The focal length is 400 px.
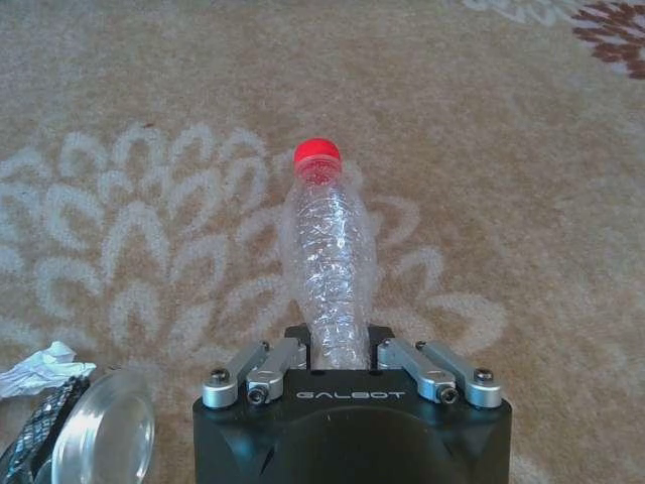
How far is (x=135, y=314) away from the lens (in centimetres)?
24.3

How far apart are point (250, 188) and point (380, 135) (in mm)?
129

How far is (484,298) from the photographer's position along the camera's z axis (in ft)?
0.885

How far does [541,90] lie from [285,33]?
0.929 ft

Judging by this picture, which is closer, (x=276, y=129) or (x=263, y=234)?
(x=263, y=234)

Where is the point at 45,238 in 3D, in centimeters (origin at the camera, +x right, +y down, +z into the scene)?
(-18.5, -0.5, 26.7)

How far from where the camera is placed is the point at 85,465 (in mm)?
151

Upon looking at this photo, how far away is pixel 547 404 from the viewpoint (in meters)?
0.233

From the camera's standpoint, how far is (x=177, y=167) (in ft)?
1.026

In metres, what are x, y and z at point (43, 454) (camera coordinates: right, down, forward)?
(-0.106, 0.081, 0.152)

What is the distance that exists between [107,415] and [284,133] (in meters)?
0.255

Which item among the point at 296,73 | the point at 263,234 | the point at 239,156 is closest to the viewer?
the point at 263,234

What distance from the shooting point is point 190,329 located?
9.47 inches

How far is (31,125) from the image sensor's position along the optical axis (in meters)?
0.326

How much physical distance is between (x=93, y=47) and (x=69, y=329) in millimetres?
304

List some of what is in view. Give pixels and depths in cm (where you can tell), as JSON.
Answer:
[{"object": "small clear plastic bottle", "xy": [332, 257]}, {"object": "white scrap", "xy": [35, 368], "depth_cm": 20.9}]

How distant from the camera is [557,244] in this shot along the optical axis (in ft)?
0.989

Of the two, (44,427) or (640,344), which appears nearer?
(44,427)
